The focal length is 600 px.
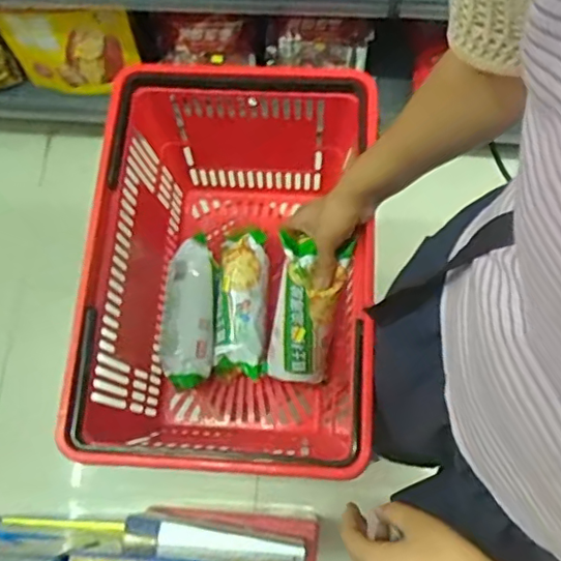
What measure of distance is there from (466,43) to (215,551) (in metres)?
0.759

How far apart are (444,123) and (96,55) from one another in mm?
932

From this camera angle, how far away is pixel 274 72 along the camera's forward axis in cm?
70.7

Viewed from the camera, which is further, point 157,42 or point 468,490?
point 157,42

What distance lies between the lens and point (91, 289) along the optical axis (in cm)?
65.6

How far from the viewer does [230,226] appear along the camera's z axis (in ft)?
3.019

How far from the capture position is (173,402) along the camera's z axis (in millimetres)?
833

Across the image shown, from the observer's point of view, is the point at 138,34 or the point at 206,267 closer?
the point at 206,267

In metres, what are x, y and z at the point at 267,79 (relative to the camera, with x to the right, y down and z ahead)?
(-0.015, -0.239, 0.712)

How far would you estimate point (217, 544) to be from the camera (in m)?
0.869

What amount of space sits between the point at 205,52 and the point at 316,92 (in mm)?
574

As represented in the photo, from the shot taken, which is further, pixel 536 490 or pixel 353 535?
pixel 353 535

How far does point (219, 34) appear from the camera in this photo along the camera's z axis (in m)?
1.191

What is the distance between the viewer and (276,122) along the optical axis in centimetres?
80.4

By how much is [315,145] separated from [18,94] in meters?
0.786

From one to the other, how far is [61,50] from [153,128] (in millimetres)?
545

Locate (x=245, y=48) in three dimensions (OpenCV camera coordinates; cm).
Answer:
(-7.6, -50.7, 130.7)

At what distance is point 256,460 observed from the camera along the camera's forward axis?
60.0 centimetres

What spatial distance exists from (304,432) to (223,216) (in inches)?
14.00

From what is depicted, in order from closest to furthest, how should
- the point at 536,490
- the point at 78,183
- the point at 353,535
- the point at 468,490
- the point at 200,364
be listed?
the point at 536,490 < the point at 353,535 < the point at 468,490 < the point at 200,364 < the point at 78,183

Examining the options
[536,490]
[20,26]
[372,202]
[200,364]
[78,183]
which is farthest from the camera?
[78,183]

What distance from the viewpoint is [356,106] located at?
0.733 metres

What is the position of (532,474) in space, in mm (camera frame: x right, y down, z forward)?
(144, 111, 343)
